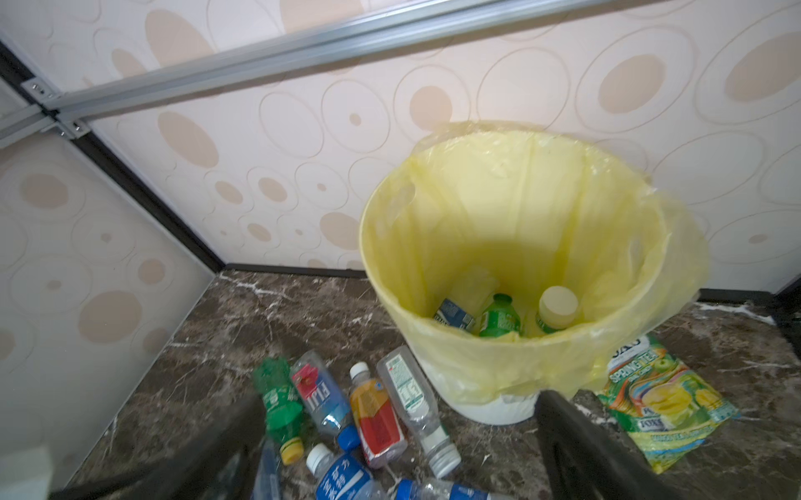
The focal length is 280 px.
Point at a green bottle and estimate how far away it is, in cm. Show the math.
Pixel: (499, 318)
Opposite edges: (482, 315), (518, 315)
Apparent size = 518 - 482 = 36 px
True size ≈ 5.6 cm
Distance from the camera = focal length · true size / apparent size = 280 · 5.6 / 36 = 43.6 cm
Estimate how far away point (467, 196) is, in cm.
40.5
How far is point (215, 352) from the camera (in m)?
0.596
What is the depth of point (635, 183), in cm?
24.5
